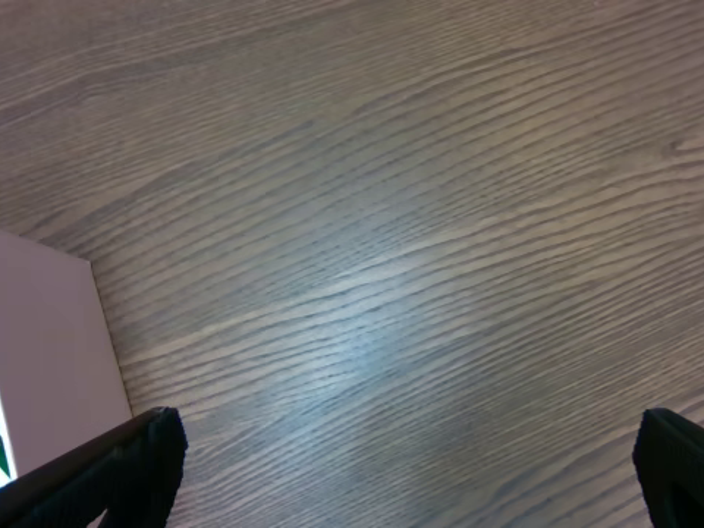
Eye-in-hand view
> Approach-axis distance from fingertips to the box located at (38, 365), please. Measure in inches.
4.9
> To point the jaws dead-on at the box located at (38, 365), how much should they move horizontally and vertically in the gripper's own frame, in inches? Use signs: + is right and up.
(-7.3, -3.0)
